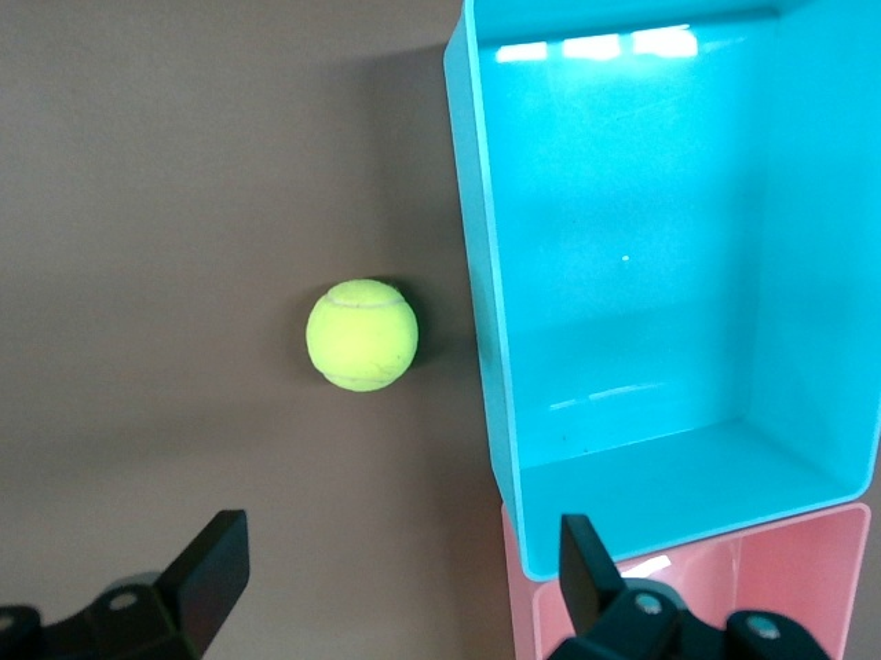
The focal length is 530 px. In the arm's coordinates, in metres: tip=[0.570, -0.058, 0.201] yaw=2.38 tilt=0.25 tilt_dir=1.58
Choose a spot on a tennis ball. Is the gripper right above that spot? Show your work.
Tennis ball: at (362, 333)
Where the gripper would land: (376, 365)
Gap right in the image: about -0.007 m
Gap up in the image: about 0.019 m
Image right, in the arm's axes = (cos(yaw), sin(yaw)) = (cos(2.38), sin(2.38)) = (-0.724, 0.690)
Image up, in the arm's axes = (-sin(yaw), cos(yaw)) = (-0.690, -0.724)
Move = gap right * image right + gap up * image up = -0.007 * (-0.724, 0.690) + 0.019 * (-0.690, -0.724) = (-0.008, -0.019) m
Goal = tip + move = (0.570, -0.058) + (-0.008, -0.019) = (0.562, -0.077) m
Length of the move = sqrt((-0.008)^2 + (-0.019)^2) = 0.021 m
Lined up (within 0.02 m)? 0.021 >= 0.02, so no
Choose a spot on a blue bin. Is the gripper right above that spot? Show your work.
Blue bin: at (668, 161)
Where the gripper would land: (376, 365)
Gap right in the image: about 0.201 m
Gap up in the image: about 0.110 m
Image right, in the arm's axes = (cos(yaw), sin(yaw)) = (cos(2.38), sin(2.38)) = (-0.724, 0.690)
Image up, in the arm's axes = (-sin(yaw), cos(yaw)) = (-0.690, -0.724)
Move = gap right * image right + gap up * image up = 0.201 * (-0.724, 0.690) + 0.110 * (-0.690, -0.724) = (-0.221, 0.059) m
Goal = tip + move = (0.570, -0.058) + (-0.221, 0.059) = (0.349, 0.001) m
Length of the move = sqrt((-0.221)^2 + 0.059^2) = 0.229 m
Lined up (within 0.02 m)? 0.229 >= 0.02, so no
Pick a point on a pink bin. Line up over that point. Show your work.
Pink bin: at (793, 567)
Where the gripper would land: (376, 365)
Gap right in the image: about 0.324 m
Gap up in the image: about -0.202 m
Image right, in the arm's axes = (cos(yaw), sin(yaw)) = (cos(2.38), sin(2.38)) = (-0.724, 0.690)
Image up, in the arm's axes = (-sin(yaw), cos(yaw)) = (-0.690, -0.724)
Move = gap right * image right + gap up * image up = 0.324 * (-0.724, 0.690) + (-0.202) * (-0.690, -0.724) = (-0.095, 0.370) m
Goal = tip + move = (0.570, -0.058) + (-0.095, 0.370) = (0.475, 0.312) m
Length of the move = sqrt((-0.095)^2 + 0.370^2) = 0.382 m
Already lined up (within 0.02 m)? 0.382 >= 0.02, so no
